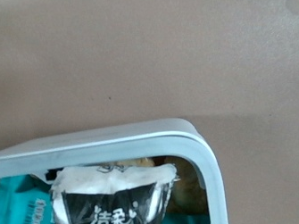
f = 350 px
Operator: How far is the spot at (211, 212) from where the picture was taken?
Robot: Approx. 0.153 m.
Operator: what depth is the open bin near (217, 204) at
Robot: Approx. 0.153 m.
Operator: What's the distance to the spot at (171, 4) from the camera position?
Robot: Approx. 0.262 m.
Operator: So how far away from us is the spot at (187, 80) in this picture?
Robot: Approx. 0.266 m.
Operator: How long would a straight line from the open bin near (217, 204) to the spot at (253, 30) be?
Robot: Approx. 0.154 m.
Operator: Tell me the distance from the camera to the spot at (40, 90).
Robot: Approx. 0.274 m.
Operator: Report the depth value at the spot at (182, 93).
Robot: Approx. 0.266 m.
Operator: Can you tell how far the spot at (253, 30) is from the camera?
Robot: Approx. 0.260 m.
